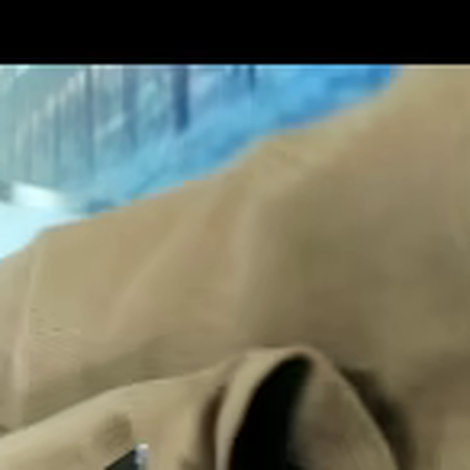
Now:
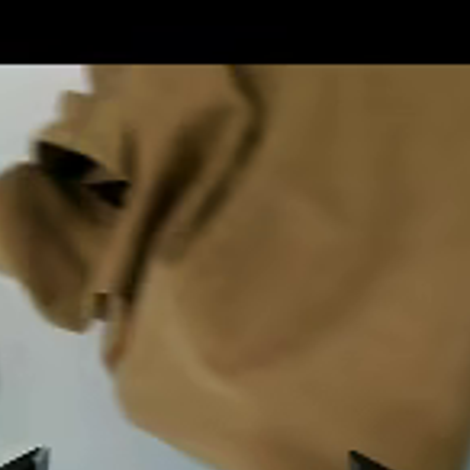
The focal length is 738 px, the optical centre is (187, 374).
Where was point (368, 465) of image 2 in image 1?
on the gripper
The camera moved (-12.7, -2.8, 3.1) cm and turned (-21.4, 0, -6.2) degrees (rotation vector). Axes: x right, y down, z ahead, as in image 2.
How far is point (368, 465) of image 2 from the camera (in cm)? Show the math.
In image 1: it moves with the camera, so can't triangulate
Depth by eye: about 19.0 cm
